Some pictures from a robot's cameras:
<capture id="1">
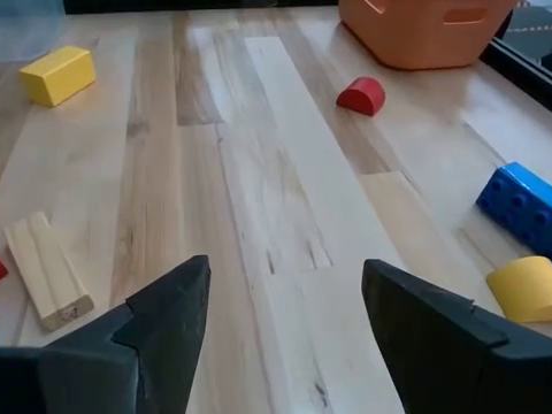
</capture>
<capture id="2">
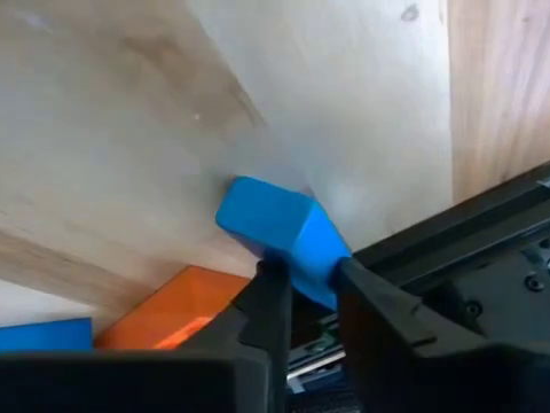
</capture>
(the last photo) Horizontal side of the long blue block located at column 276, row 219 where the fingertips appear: right
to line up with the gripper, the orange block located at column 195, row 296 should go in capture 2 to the right.
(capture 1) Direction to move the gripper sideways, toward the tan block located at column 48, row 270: left.
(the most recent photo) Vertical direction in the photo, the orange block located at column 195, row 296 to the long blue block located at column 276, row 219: up.
